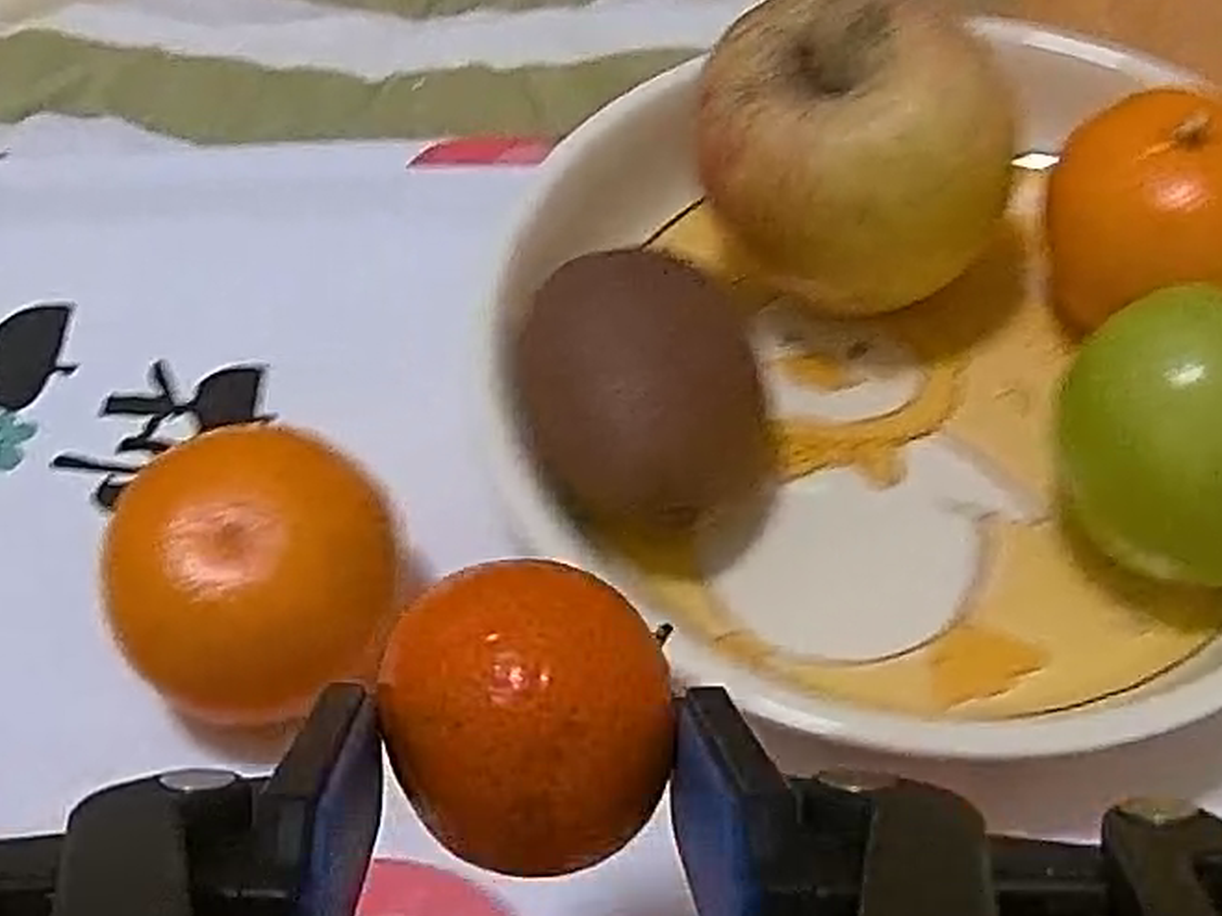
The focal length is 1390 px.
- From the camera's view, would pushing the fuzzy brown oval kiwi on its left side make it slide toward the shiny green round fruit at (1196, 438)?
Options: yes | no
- yes
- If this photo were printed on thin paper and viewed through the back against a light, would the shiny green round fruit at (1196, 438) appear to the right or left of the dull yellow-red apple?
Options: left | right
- left
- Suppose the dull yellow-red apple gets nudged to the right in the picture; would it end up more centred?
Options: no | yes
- no
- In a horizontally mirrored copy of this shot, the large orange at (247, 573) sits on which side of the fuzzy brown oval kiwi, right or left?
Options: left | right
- right
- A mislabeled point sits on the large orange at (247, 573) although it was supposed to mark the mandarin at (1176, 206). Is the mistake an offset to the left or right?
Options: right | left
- left
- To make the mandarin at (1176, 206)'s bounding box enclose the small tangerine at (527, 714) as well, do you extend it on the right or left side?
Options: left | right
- left
